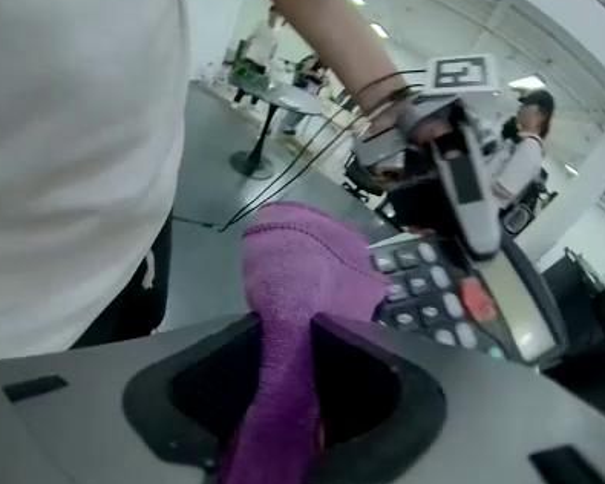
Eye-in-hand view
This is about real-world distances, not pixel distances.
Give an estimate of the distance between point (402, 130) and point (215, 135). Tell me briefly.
2394 millimetres
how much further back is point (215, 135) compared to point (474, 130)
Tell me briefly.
Around 1968 millimetres, I think.
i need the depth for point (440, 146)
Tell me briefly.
Roughly 171 millimetres from the viewpoint.
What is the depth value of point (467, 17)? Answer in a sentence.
Its depth is about 1743 millimetres.
